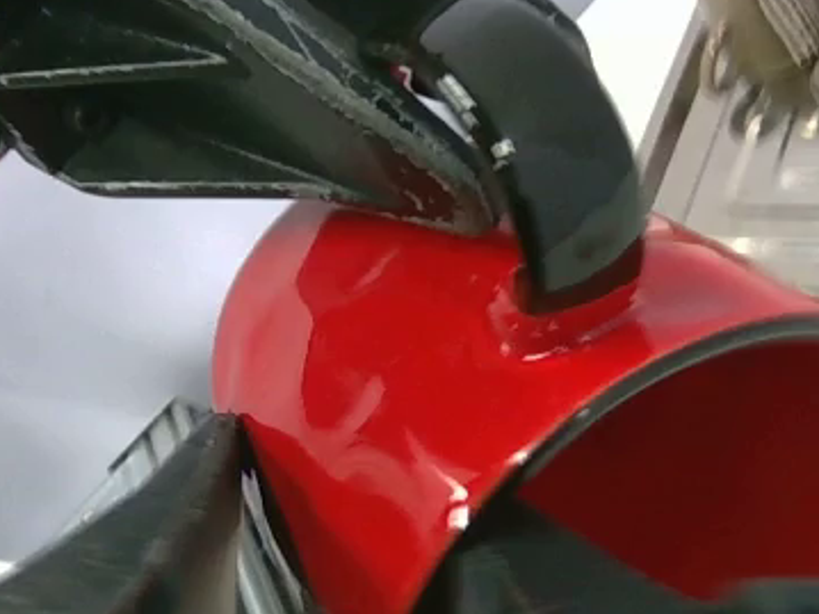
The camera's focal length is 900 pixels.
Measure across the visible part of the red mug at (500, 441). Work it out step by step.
Physical size ≈ 7.0 cm
Edge pixels: (296, 554), (784, 286)
Apparent size = sqrt((784 - 296)^2 + (554 - 286)^2) = 557 px
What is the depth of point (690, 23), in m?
0.582
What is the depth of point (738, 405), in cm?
14.3
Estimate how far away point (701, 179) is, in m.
0.524
